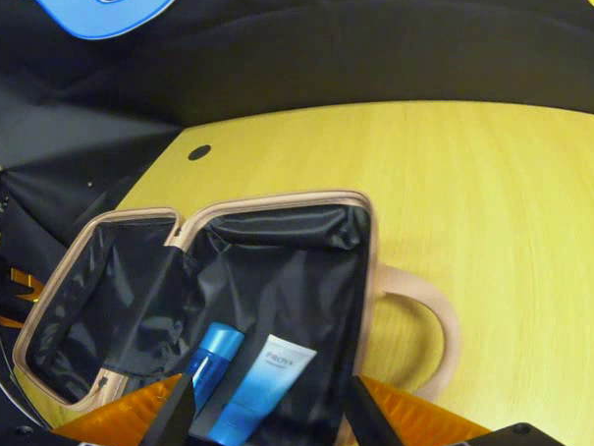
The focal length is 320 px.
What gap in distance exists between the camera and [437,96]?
49.0cm

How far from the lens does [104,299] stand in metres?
0.36

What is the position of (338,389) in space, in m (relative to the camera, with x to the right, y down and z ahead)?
(0.038, 0.155, 0.228)

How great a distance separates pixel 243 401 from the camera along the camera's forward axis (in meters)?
0.23

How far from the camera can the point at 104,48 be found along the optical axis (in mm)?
430

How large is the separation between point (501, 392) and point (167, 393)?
267mm

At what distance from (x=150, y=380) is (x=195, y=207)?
33.7 cm

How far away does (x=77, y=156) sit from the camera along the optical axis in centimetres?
63.7

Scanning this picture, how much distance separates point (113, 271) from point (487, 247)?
483 millimetres

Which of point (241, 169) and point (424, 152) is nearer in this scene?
point (424, 152)

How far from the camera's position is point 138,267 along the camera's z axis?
37.5 centimetres

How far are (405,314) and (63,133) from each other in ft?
2.70

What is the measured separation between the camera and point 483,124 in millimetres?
449

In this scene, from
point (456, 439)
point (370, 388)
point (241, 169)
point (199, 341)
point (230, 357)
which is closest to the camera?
point (456, 439)

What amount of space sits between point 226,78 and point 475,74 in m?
0.45

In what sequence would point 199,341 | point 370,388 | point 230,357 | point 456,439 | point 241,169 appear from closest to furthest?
1. point 456,439
2. point 370,388
3. point 230,357
4. point 199,341
5. point 241,169

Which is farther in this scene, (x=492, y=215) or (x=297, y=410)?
(x=492, y=215)

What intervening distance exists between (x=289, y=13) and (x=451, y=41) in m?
0.25

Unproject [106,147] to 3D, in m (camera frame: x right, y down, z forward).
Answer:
(-0.476, -0.229, 0.678)

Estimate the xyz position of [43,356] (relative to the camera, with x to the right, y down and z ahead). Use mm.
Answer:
(-342, 201, 288)

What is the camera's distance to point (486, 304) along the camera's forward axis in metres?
0.26

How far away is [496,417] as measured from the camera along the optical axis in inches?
7.07

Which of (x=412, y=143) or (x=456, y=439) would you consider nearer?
(x=456, y=439)
